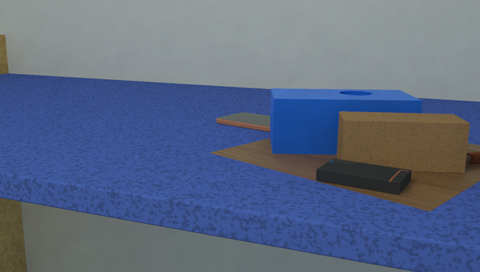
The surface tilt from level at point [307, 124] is 90 degrees.
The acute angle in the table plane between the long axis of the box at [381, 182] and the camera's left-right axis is 30 degrees.
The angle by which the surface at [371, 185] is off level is 90 degrees.
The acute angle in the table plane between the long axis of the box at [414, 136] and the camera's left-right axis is 5 degrees.
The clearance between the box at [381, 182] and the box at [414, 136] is 0.2 in.
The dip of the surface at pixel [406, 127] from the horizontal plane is 90 degrees.
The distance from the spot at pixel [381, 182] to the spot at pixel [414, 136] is 3.6 in.
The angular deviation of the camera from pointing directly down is 77 degrees.
